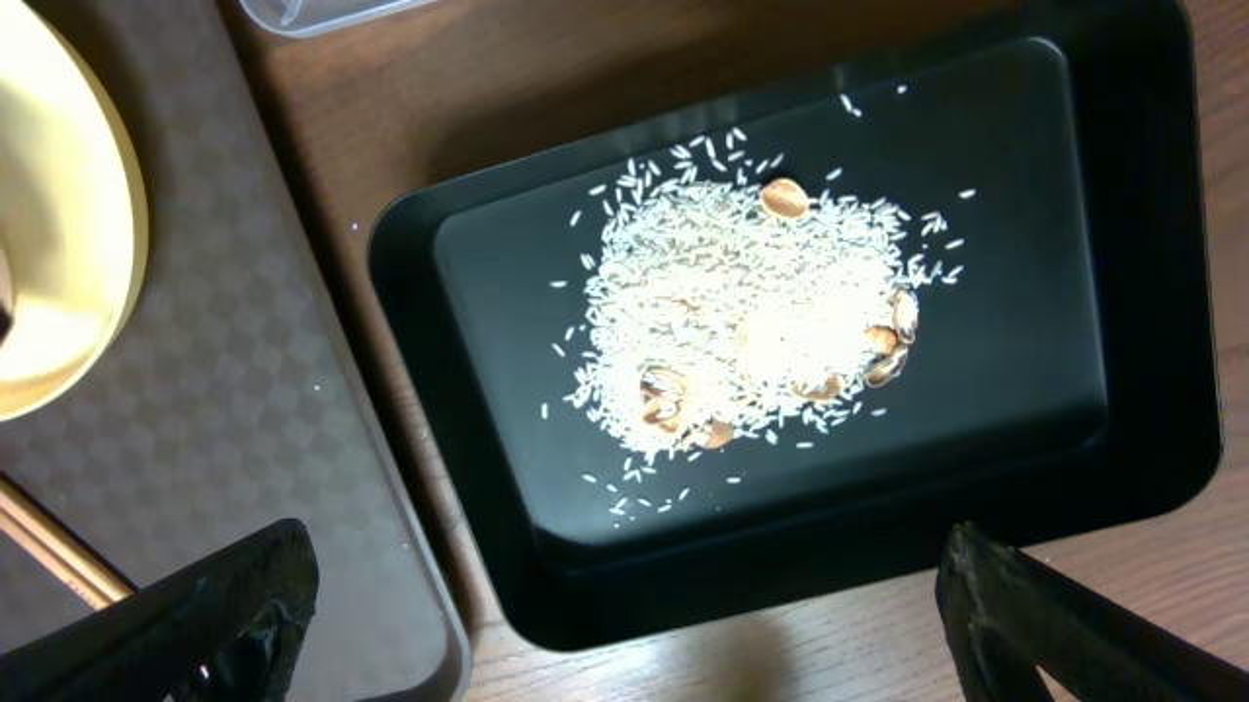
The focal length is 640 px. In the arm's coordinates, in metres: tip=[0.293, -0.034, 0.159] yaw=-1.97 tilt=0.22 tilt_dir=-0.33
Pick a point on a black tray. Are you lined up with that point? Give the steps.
Black tray: pixel (1113, 233)
Going straight down, the gripper lands at: (627, 350)
Error right in the picture: about 0.179 m
Error up in the picture: about 0.048 m
Picture right, in the arm's axes = (cos(yaw), sin(yaw)) = (cos(-1.97), sin(-1.97)) = (-0.389, -0.921)
Picture up, in the arm's axes = (-sin(yaw), cos(yaw)) = (0.921, -0.389)
Move = error right * picture right + error up * picture up = 0.179 * (-0.389, -0.921) + 0.048 * (0.921, -0.389) = (-0.025, -0.184) m
Goal = tip + move = (0.293, -0.034) + (-0.025, -0.184) = (0.268, -0.218) m
Distance to move = sqrt((-0.025)^2 + (-0.184)^2) = 0.186 m
Lined up (within 0.02 m)? 0.186 >= 0.02, so no
